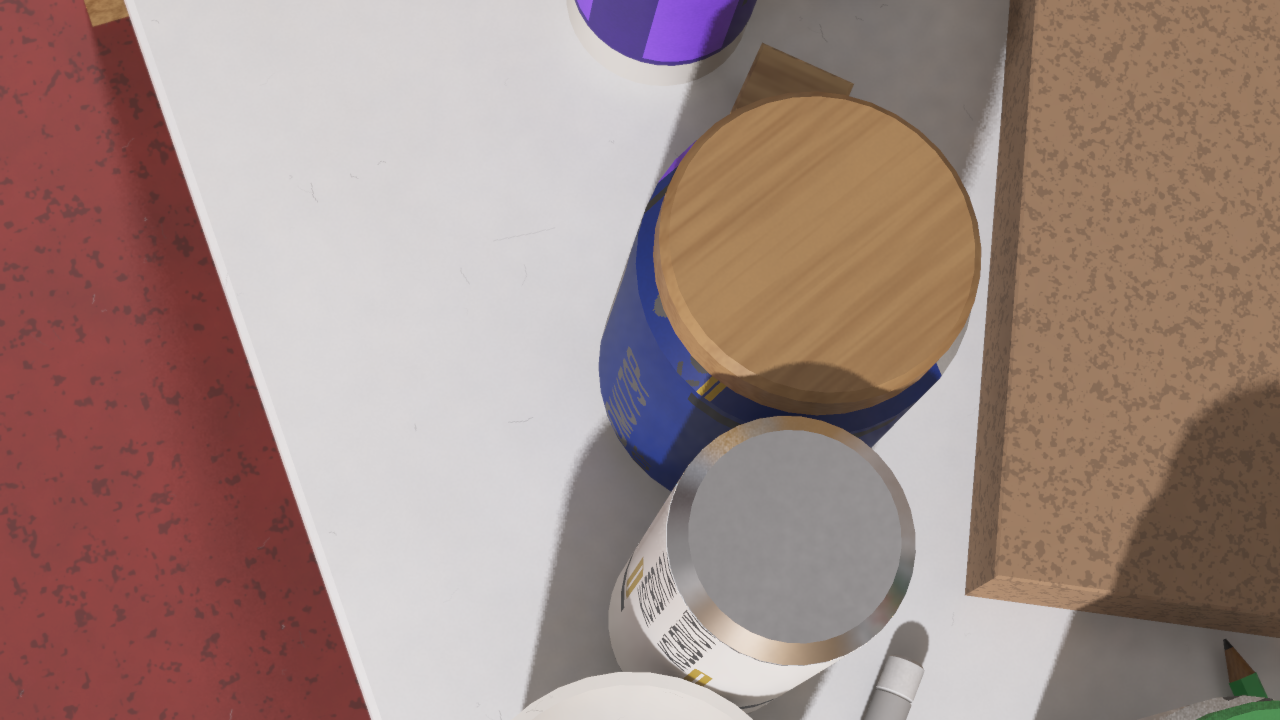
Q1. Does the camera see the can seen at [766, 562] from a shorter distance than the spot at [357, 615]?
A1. yes

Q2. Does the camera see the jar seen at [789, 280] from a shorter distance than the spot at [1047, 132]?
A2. yes

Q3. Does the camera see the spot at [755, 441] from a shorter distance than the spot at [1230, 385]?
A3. yes

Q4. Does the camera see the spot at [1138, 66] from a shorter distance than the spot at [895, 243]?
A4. no

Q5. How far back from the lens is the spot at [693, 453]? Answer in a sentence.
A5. The estimated depth of the spot at [693, 453] from the camera is 20.8 inches.

